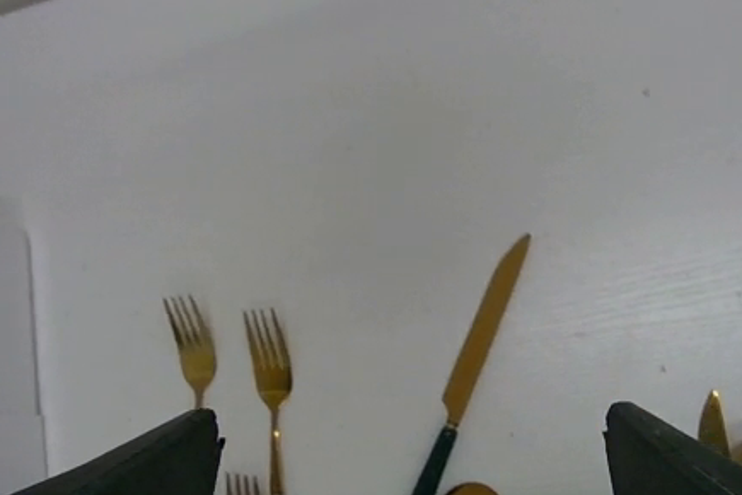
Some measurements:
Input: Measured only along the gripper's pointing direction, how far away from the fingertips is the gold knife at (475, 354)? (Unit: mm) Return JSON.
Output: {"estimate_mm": 151}
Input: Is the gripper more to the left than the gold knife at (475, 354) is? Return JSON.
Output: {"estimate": true}
